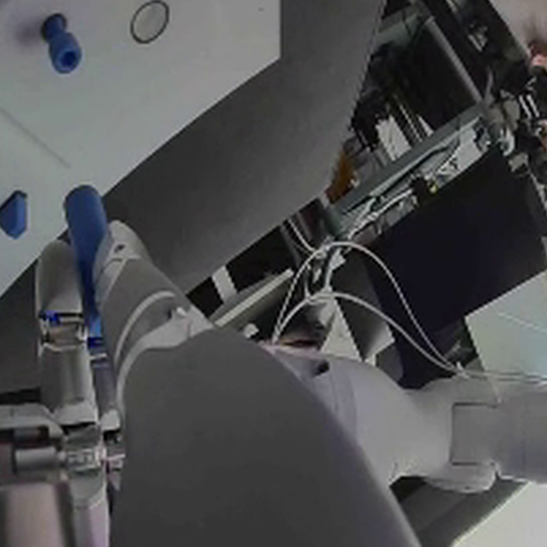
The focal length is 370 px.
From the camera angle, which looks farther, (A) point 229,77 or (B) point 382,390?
(B) point 382,390

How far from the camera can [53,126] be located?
0.178 meters

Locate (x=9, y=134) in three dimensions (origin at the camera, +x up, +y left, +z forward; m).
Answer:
(0.066, 0.133, 0.157)

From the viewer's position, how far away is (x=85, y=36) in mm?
151

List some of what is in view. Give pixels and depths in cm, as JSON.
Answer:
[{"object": "blue peg", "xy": [85, 232], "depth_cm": 12.7}]

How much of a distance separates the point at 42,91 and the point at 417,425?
38.6 centimetres

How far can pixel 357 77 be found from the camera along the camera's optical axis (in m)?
0.407

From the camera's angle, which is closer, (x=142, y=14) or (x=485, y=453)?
(x=142, y=14)

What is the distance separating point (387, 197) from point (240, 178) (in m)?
1.106

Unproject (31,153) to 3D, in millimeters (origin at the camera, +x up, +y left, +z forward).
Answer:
(62, 134, 179)

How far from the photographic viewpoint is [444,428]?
38.4cm

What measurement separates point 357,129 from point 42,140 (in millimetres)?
1795

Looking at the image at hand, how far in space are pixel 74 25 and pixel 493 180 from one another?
4.497 ft

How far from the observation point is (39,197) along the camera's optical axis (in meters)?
0.214

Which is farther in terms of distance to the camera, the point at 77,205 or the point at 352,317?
the point at 352,317

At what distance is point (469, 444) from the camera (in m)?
0.383

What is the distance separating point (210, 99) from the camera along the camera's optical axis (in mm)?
273

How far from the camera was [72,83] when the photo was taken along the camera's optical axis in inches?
6.52
